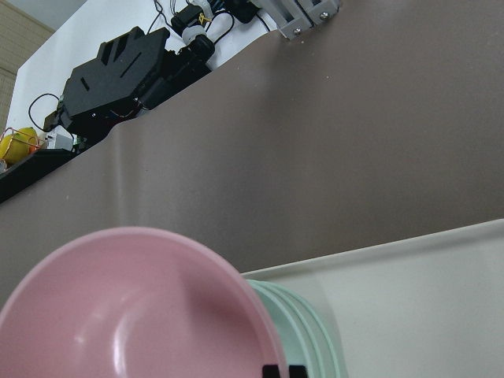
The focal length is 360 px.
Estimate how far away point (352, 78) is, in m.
0.362
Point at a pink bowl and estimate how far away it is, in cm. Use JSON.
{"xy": [134, 302], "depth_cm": 20.1}
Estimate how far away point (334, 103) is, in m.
0.367
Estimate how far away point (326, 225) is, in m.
0.336
